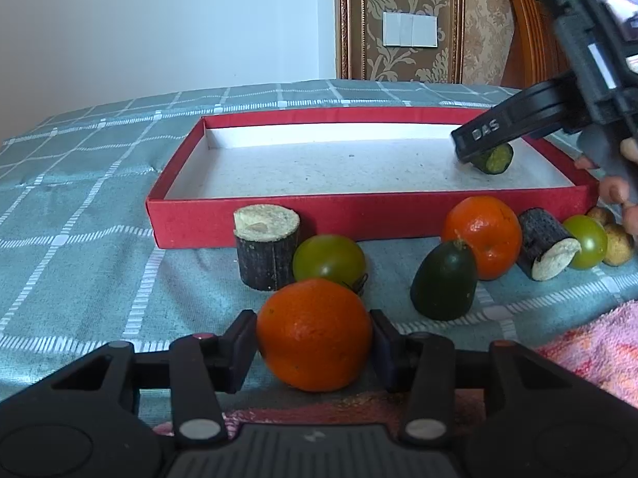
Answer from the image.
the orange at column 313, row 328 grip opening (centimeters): 3.9
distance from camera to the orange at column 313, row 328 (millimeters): 119
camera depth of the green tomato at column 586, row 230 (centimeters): 18.4
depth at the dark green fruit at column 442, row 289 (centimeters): 16.3
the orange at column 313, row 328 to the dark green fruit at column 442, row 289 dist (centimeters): 7.2
